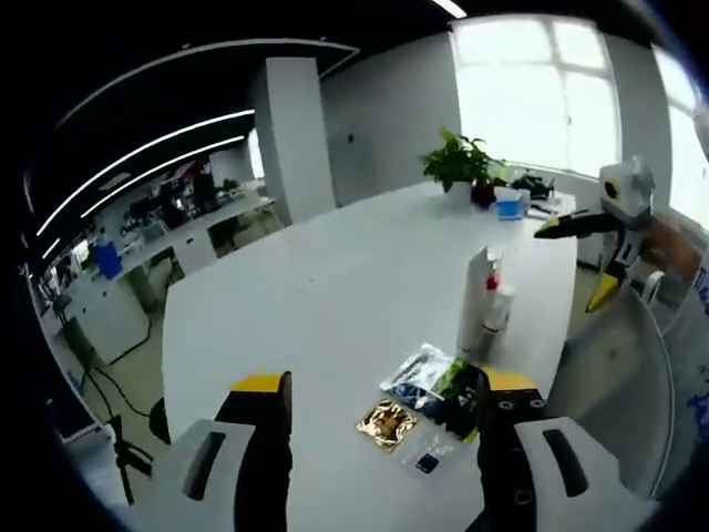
Prompt: Could you estimate how far the blue box at (509, 204) is from the camera? Round it.
Response: 85 centimetres.

Prompt: Which one's nearer, the surface at (309, 442) or the potted plant at (456, 161)?
Response: The surface at (309, 442).

Prompt: As seen in the photo, which lies farther from the camera: the white table at (321, 288) or the tall white tube at (476, 299)?
Response: The white table.

Prompt: quick q: the surface at (461, 398) under 20 centimetres from the cam?
Response: Nope.

Prompt: camera to the surface at (411, 252) distance pls
Round it.
Response: 70 centimetres.

Prompt: What's the depth to the surface at (525, 156)? Round it.
Response: 179 centimetres.

Prompt: does the surface at (219, 374) sit closer to the lens than the surface at (325, 432) does
Response: Nope.

